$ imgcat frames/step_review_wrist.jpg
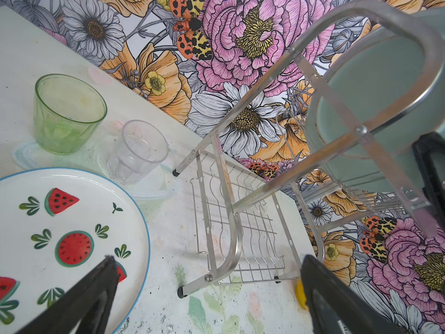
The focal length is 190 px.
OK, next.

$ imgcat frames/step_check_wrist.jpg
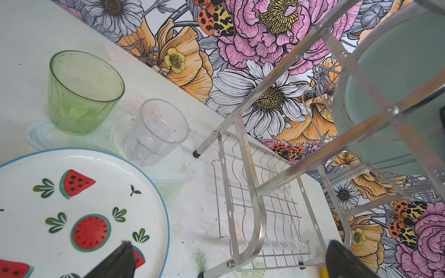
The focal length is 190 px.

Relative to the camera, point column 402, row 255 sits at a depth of 63.0 cm.
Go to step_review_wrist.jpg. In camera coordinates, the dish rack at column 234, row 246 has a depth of 25.4 cm.
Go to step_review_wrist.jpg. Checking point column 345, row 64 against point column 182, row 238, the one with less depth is point column 345, row 64.
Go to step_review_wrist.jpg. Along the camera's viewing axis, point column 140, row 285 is 24.8 cm out.
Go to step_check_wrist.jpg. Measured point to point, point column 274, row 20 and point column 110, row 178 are 46.5 cm apart.
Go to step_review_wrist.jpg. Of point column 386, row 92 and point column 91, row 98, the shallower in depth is point column 386, row 92.
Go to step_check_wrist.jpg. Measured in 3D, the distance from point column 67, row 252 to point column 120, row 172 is 11.0 cm.
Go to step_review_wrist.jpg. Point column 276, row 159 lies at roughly 77.8 cm from the camera.
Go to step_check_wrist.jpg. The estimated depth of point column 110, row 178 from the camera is 28.8 cm.
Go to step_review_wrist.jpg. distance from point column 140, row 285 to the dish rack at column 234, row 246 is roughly 13.5 cm
